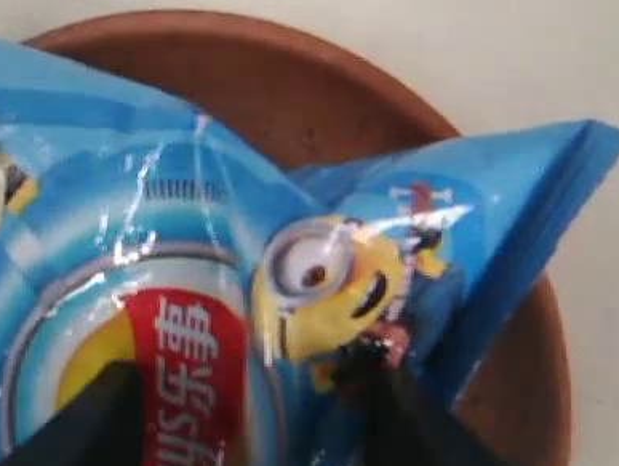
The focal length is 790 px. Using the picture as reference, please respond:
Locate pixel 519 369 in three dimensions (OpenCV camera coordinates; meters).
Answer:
(0.040, 0.026, 0.157)

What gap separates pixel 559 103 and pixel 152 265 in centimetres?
9.4

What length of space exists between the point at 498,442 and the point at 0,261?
0.332ft

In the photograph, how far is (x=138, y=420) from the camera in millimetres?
109

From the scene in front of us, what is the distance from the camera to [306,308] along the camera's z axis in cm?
11.3

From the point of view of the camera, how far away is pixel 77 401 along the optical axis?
99 millimetres

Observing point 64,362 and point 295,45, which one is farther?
point 295,45

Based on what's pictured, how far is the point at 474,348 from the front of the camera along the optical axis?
0.412 feet

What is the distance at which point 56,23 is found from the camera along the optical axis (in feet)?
0.543

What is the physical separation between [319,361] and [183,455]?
2.6 centimetres

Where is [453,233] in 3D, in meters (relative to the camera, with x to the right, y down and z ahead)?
(0.021, 0.000, 0.118)

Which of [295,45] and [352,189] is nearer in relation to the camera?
[352,189]

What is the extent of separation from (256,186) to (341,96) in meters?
0.049

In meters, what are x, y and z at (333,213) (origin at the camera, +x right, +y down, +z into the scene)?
(0.003, -0.003, 0.112)

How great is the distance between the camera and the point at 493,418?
0.527 feet

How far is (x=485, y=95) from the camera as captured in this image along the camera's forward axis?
0.165m

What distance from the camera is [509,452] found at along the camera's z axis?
0.523 feet

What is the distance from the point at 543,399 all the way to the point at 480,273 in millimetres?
43

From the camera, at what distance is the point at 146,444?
4.69 inches

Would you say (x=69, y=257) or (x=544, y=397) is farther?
(x=544, y=397)

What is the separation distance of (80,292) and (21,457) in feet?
0.118
